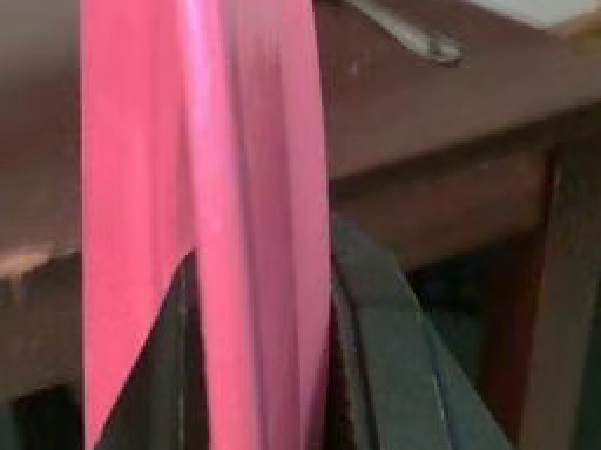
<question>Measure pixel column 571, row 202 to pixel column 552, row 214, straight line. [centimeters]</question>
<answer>1.2 centimetres</answer>
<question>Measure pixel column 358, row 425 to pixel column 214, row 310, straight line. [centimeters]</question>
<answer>1.8 centimetres</answer>
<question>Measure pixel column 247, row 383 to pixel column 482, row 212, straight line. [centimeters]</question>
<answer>39.3 centimetres</answer>
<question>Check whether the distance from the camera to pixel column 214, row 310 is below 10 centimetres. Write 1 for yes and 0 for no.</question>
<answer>1</answer>
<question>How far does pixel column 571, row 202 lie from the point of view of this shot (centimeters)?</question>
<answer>48.2 centimetres</answer>
